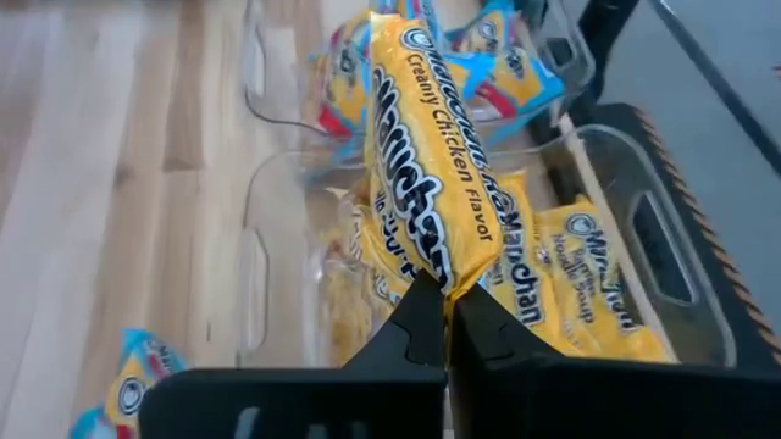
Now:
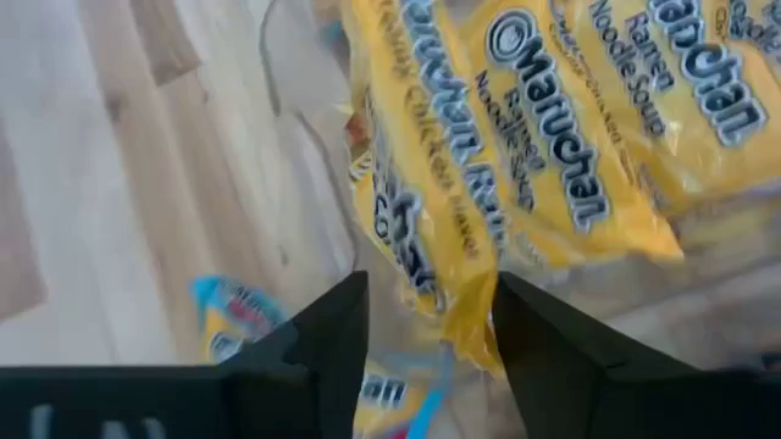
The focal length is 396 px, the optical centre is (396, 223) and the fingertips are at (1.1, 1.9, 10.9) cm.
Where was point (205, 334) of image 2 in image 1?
[120, 376]
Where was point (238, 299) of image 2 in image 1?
[157, 355]
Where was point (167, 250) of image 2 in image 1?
[110, 301]
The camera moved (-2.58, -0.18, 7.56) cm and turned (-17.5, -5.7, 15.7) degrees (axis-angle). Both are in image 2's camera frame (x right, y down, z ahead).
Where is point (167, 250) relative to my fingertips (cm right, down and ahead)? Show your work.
Match in image 1: (110, 301)
Lens distortion: small, but the point shifts too little to triangulate reliably
Depth ~ 27.2 cm
Right of the camera ~ -15.9 cm
Down from the camera ~ 1.9 cm
Offset = (right, down, depth) - fingertips = (-15.9, 1.9, 27.2) - (1.1, 1.9, 10.9) = (-17.0, 0.0, 16.3) cm
Is that point where the fingertips would close? no
